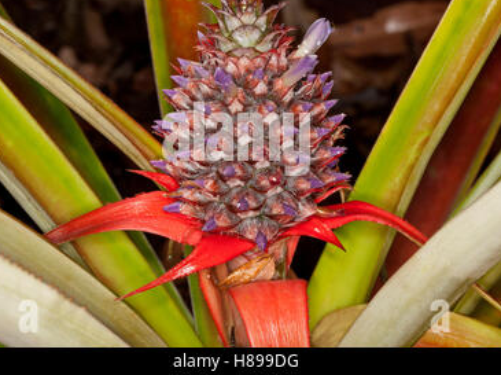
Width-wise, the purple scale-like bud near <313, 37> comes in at 7 millimetres.
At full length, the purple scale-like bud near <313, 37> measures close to 17 millimetres.
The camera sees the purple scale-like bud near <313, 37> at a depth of 353 millimetres.
